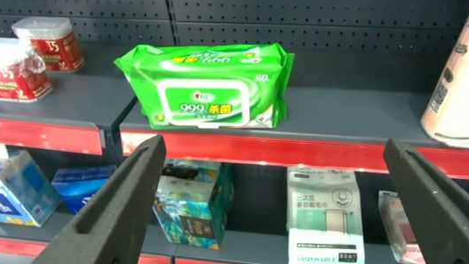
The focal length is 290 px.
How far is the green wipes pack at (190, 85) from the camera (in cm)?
36.6
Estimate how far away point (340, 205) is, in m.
0.69
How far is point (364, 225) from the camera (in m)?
0.75
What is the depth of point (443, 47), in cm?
56.5
